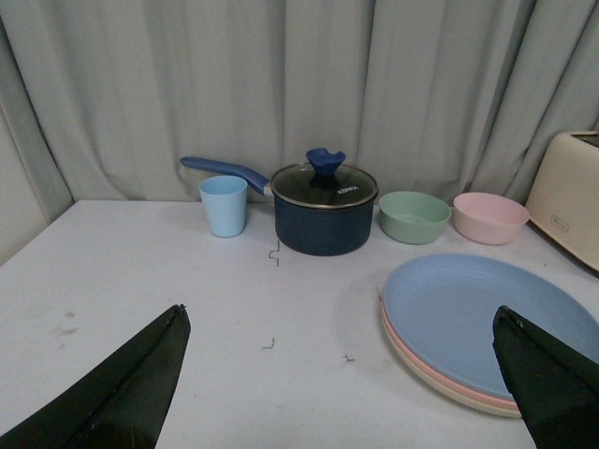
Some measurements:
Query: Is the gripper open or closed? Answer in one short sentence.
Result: The gripper is open.
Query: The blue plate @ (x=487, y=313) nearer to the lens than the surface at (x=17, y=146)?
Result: Yes.
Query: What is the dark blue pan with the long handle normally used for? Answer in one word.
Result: Cooking
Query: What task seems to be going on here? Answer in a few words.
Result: Handling dishes on a table
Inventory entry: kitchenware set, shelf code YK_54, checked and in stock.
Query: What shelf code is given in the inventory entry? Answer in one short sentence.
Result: The shelf code is YK_54.
